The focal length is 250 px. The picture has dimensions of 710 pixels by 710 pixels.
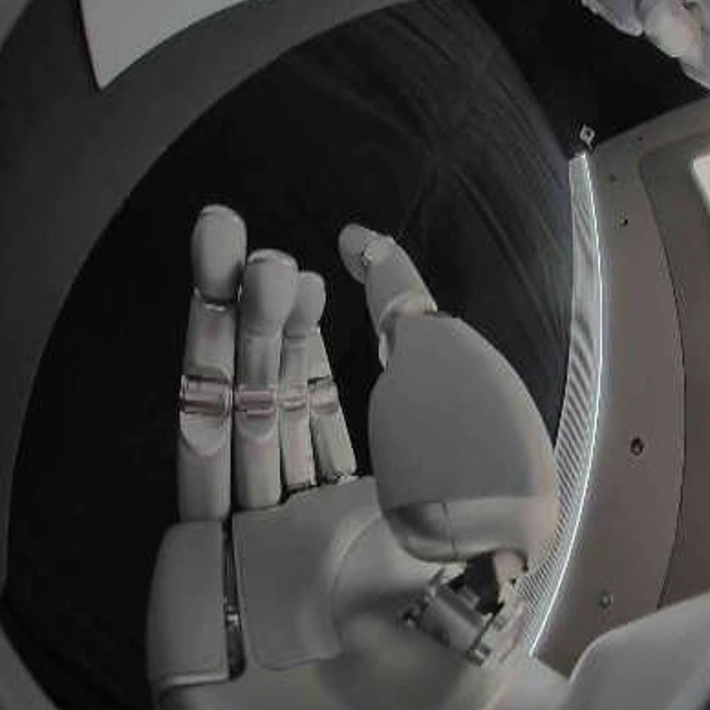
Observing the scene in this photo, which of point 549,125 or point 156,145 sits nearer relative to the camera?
point 156,145

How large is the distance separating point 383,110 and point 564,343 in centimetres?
159.1

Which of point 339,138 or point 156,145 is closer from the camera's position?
point 156,145

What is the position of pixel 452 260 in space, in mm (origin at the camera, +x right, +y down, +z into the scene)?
(363, -277, 846)

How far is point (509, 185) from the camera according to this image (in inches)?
42.70

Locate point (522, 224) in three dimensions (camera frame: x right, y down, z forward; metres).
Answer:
(0.938, -0.576, 1.115)

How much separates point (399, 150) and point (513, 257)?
28.38 inches

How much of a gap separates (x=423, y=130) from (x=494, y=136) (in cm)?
65.1

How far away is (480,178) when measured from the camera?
962 millimetres

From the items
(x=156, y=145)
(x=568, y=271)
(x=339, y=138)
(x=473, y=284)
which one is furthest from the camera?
(x=568, y=271)

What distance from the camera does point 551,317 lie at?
4.023 ft

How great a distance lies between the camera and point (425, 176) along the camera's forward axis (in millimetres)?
805

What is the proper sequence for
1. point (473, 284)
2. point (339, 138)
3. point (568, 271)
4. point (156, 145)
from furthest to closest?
point (568, 271) > point (473, 284) > point (339, 138) > point (156, 145)

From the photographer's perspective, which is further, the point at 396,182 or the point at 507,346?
the point at 507,346

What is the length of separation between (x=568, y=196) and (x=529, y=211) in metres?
1.215

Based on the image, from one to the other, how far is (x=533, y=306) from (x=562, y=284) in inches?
23.51

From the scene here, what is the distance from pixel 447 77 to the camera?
0.918 m

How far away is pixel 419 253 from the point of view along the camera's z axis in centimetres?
77.6

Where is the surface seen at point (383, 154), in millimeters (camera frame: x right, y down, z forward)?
(96, -541, 724)

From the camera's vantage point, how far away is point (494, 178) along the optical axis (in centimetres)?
102.2

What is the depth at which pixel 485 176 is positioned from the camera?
38.68 inches

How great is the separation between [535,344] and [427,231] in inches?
32.69

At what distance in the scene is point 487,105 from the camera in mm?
1073
